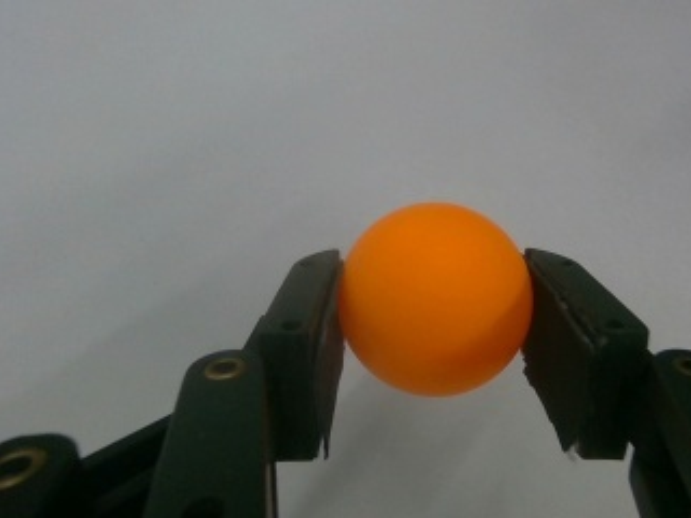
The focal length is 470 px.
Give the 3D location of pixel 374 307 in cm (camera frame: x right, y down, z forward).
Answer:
(0.5, 0.8, 7.7)

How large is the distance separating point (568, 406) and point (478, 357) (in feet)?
0.055

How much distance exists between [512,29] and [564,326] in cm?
25.9

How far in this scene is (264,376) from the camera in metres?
0.069

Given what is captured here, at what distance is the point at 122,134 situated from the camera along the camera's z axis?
0.635 ft

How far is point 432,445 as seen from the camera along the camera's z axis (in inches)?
5.78

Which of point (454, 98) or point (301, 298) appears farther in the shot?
point (454, 98)

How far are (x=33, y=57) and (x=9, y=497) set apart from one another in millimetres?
213

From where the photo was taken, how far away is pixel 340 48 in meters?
0.240

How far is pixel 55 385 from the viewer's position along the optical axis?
14.3cm

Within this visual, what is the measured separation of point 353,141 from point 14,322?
0.455 feet

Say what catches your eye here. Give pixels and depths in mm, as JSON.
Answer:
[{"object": "orange ball", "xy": [437, 296], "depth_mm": 69}]

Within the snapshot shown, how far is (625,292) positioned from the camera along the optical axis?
0.186 m

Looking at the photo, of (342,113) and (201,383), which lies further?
(342,113)

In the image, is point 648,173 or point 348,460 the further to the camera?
point 648,173

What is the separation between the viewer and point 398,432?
5.81 inches

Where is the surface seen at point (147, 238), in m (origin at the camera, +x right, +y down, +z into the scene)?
(-0.069, -0.007, 0.171)

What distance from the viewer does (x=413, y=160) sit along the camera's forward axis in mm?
208
